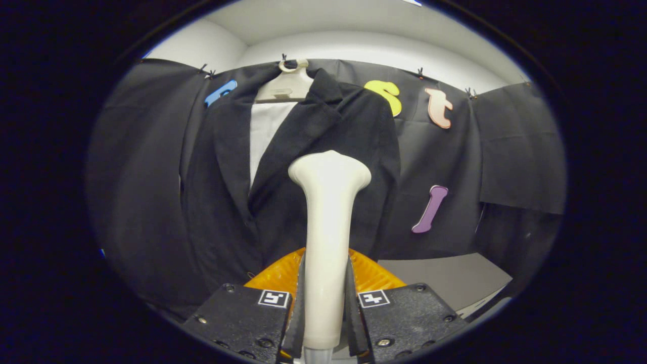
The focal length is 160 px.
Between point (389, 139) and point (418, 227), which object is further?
point (418, 227)

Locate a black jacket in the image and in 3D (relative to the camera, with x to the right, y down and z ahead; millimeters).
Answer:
[280, 177], at (-70, -12, 232)

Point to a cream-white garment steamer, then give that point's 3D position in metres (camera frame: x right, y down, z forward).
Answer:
(327, 227), at (0.000, 0.038, 0.122)

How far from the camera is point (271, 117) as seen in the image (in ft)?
0.798

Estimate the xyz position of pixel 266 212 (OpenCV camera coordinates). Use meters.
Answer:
(-0.095, 0.050, 0.235)

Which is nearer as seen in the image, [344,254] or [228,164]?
[344,254]

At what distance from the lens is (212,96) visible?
0.657m

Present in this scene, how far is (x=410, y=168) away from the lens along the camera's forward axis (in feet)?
2.255

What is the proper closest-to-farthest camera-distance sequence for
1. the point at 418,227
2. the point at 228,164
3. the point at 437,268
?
the point at 228,164, the point at 437,268, the point at 418,227

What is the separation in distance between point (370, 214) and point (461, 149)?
84.5 centimetres

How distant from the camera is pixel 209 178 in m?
0.232

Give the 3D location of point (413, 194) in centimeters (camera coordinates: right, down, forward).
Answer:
(40.9, 5.8, 70.3)

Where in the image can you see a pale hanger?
(284, 86)

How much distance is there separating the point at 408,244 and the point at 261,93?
95.6cm

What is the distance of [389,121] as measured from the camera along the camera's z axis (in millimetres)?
253

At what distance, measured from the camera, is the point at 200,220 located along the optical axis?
23.5 cm

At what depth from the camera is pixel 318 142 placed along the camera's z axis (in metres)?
0.235

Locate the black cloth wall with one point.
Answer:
(505, 151)

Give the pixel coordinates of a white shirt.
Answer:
(265, 136)

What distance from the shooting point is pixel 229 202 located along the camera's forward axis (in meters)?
0.231

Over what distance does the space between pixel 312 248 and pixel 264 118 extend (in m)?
0.247

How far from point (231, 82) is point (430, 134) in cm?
117.2
